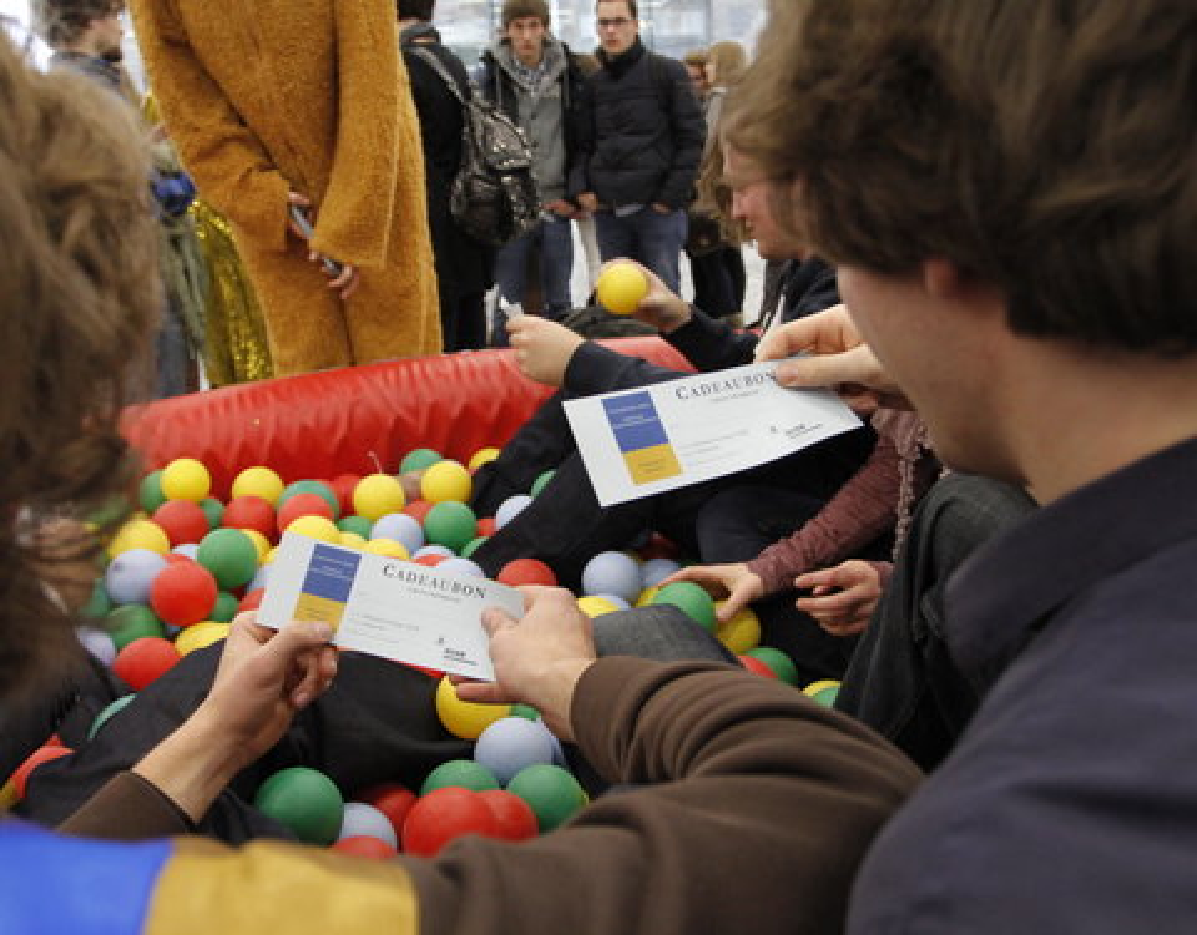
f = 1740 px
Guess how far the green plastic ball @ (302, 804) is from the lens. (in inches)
50.5 in
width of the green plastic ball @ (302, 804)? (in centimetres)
6.5 cm
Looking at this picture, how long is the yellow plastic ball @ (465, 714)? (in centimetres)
5.9 cm
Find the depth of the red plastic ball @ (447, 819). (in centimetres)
127.7 cm
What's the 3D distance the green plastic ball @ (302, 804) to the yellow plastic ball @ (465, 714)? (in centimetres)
19.3 cm
